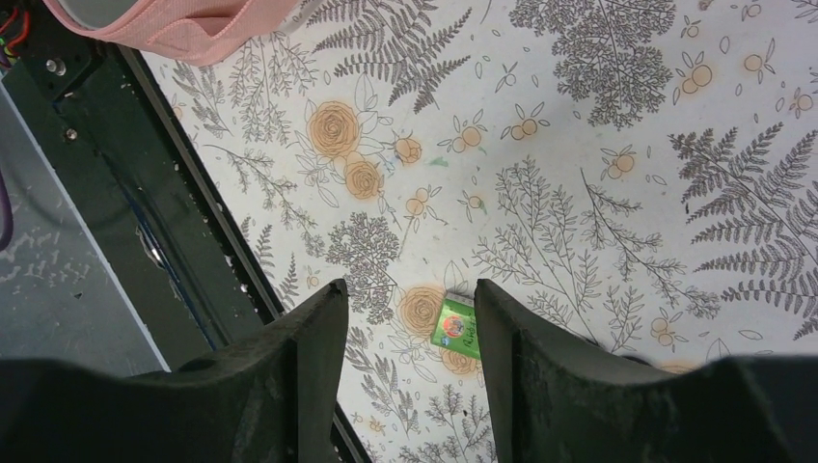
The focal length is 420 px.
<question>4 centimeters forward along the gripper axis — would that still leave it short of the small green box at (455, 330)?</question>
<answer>yes</answer>
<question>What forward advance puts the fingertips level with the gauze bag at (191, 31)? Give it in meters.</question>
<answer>about 0.174 meters</answer>
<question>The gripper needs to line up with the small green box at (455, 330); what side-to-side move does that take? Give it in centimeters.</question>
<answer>right by 3.0 centimeters</answer>
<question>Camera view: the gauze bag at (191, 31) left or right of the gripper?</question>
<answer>left</answer>
